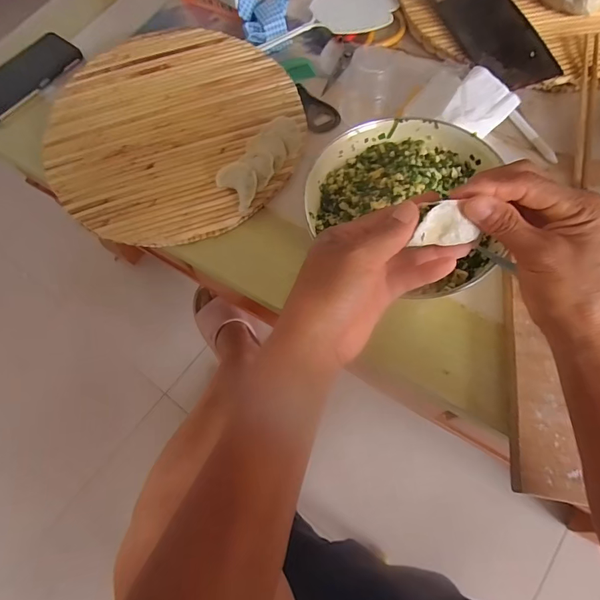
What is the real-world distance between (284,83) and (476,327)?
40.0 cm

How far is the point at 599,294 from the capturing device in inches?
9.28

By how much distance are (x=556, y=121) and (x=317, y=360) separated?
50.1 centimetres

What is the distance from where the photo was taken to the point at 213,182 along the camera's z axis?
0.49 m

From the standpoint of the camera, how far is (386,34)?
1.938ft

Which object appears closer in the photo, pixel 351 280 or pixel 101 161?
pixel 351 280

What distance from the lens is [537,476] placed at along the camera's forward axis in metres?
0.35

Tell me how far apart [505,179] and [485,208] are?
0.02 metres

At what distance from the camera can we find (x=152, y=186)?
1.603 feet

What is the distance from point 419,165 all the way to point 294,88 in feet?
0.78

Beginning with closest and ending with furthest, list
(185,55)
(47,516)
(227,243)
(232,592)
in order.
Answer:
(232,592)
(227,243)
(185,55)
(47,516)

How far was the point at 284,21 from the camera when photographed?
1.945 ft

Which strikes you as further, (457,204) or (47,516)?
(47,516)

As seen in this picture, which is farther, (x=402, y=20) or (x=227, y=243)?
(x=402, y=20)

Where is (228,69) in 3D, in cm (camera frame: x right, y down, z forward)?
(-9.8, -31.6, 54.9)

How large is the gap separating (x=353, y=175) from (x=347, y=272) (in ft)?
0.75

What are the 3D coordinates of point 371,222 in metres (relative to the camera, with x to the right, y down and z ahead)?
(0.046, -0.050, 0.257)

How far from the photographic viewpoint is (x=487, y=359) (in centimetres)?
40.4

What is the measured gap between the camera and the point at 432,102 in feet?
1.66

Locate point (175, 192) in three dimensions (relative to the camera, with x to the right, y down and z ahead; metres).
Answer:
(-0.151, -0.130, 0.484)

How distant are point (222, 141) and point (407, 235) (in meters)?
0.35

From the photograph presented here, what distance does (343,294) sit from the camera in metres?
0.23

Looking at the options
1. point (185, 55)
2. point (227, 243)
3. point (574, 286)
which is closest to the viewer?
point (574, 286)
